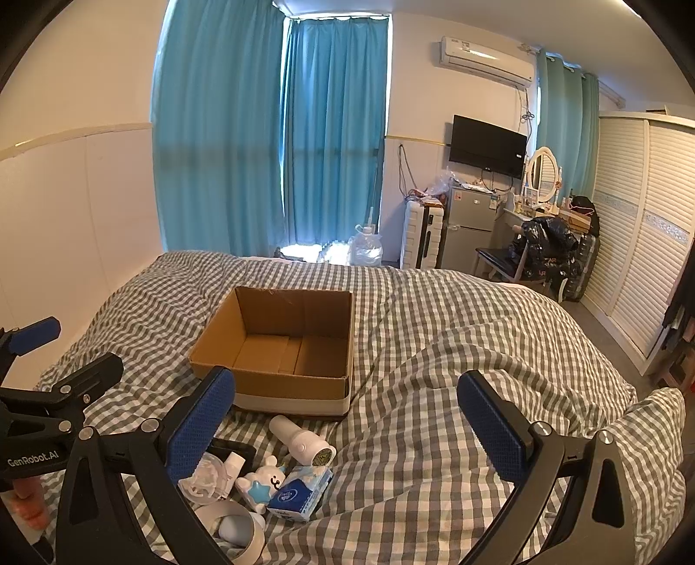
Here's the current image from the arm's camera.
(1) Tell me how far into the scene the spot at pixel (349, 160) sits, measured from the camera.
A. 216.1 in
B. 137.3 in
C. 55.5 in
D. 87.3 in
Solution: D. 87.3 in
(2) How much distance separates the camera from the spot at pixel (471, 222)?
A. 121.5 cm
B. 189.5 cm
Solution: B. 189.5 cm
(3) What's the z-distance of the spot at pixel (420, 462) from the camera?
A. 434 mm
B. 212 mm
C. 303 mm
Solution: B. 212 mm
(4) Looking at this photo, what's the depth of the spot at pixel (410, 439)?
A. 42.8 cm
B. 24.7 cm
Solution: B. 24.7 cm
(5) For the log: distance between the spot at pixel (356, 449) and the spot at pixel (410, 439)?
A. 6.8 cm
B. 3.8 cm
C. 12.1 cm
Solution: A. 6.8 cm
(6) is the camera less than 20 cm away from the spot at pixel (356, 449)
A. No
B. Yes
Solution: A. No
